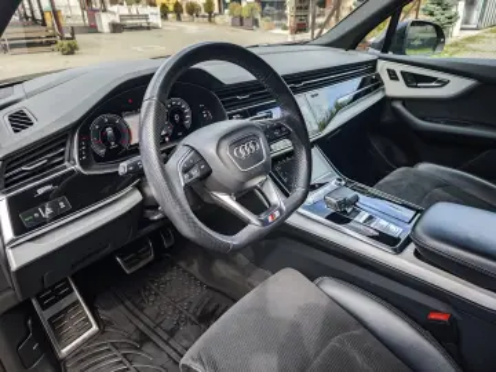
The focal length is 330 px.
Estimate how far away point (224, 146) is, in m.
0.562
